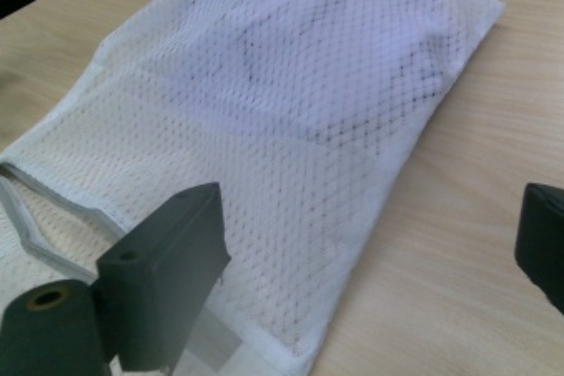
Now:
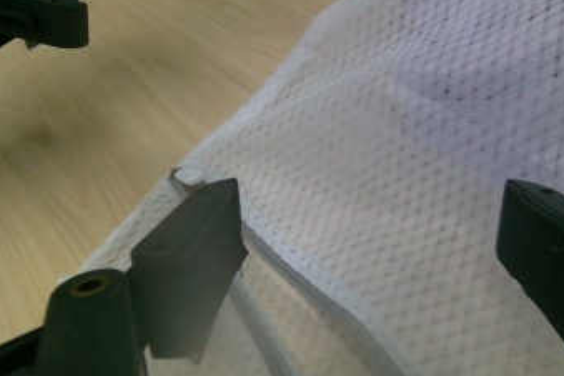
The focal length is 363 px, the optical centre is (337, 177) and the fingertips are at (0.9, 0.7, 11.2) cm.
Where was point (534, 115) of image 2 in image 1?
[239, 79]
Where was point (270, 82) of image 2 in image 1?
[71, 92]
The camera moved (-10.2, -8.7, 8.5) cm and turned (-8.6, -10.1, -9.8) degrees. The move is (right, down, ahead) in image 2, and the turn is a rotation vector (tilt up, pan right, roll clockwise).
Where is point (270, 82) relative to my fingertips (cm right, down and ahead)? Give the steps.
In image 1: (71, 92)
Lens distortion: small
Without the rotation = (71, 92) rotated by (8.6, 10.1, 9.8) degrees = (169, 7)
Parallax in x = 169 - 270 = -101 px
Pixels from centre = 169 - 337 = -168 px
Depth = (focal length * move right - pixels from centre * move ahead) / parallax = (363 * (-10.2) - (-168) * 8.5) / (-101) = (-3702.6 - (-1428)) / (-101) = -2274.6 / (-101) = 22.5 cm
Right of the camera = (x - centre x) * depth / focal length = (270 - 337) * 22.5 / 363 = -4.2 cm
Down from the camera = (y - centre y) * depth / focal length = (82 - 177) * 22.5 / 363 = -5.9 cm
Offset = (right, down, depth) - fingertips = (-4.2, -5.9, 22.5) - (0.9, 0.7, 11.2) = (-5.1, -6.6, 11.3) cm
Would closing now pinch that exact spot? no
